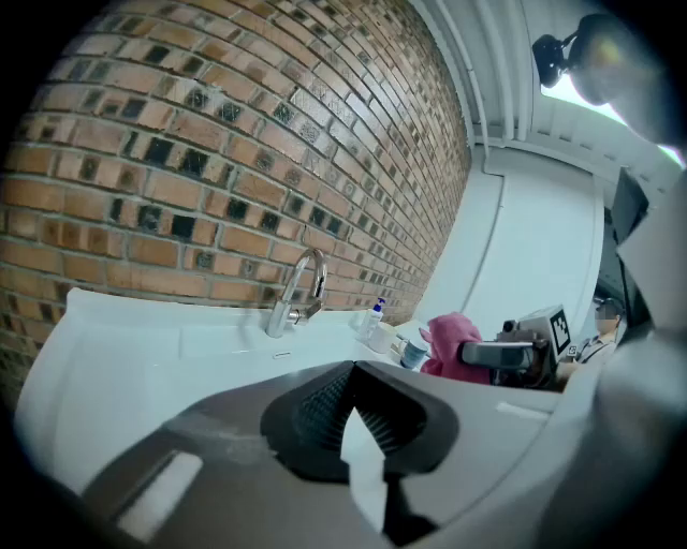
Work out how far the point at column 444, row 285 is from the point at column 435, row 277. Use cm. 11.8 cm
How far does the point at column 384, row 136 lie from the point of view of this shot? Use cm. 47.4 cm
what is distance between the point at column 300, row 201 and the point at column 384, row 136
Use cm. 41.5 cm
